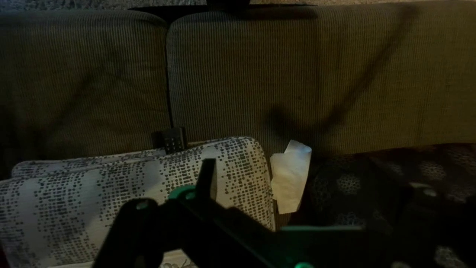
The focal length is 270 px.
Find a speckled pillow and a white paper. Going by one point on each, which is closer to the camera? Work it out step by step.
Speckled pillow: at (65, 195), depth ≈ 51.7 cm
White paper: at (290, 163), depth ≈ 68.4 cm
Compare the depths: 51.7 < 68.4
Answer: speckled pillow
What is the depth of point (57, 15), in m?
0.60
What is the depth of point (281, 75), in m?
0.62
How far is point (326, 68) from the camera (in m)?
0.63
